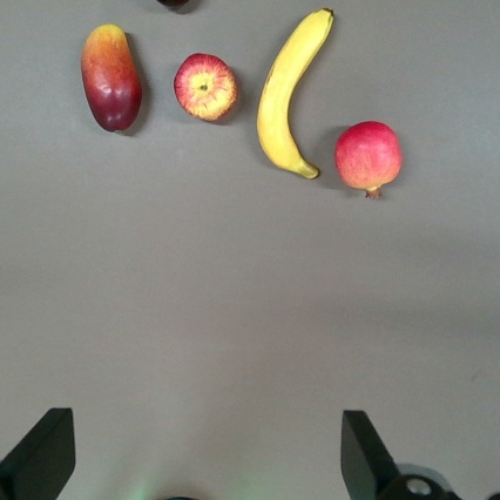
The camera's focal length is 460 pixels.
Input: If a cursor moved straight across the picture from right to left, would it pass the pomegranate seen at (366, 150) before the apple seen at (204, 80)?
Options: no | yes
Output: yes
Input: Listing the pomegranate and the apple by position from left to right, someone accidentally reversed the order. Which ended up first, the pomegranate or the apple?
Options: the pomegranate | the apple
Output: the pomegranate
